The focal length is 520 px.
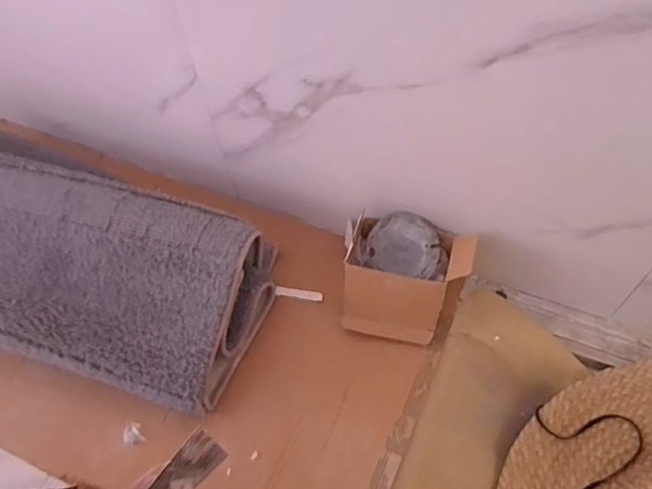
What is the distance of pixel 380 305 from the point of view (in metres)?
0.697

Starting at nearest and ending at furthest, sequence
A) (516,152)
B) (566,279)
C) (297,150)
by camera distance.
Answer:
1. (516,152)
2. (566,279)
3. (297,150)

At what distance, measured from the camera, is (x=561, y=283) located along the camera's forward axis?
2.228ft

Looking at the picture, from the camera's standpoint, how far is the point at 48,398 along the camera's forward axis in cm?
76.5

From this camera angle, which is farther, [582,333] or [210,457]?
[582,333]

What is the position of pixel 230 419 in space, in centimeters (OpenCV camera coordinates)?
(-12.4, 23.1, 67.6)

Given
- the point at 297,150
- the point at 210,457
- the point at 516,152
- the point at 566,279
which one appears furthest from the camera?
the point at 297,150

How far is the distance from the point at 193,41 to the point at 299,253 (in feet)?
1.108

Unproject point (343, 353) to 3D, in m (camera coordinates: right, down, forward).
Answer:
(0.026, 0.156, 0.724)

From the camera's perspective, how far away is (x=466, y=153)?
636 millimetres

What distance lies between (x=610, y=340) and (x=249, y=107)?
23.60 inches

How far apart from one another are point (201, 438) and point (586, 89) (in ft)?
1.602

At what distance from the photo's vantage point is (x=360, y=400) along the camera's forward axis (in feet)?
2.239

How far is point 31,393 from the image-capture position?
75.3cm

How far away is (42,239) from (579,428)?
31.47 inches

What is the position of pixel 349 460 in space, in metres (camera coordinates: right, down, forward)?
(0.031, 0.274, 0.638)

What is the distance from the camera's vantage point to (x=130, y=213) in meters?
0.746

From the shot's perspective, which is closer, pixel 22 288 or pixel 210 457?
pixel 210 457

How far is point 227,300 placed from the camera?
0.668m

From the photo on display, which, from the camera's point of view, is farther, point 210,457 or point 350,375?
point 350,375

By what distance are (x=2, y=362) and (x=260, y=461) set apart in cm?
39.7

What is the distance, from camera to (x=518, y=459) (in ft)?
2.206

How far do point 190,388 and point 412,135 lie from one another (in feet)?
1.366
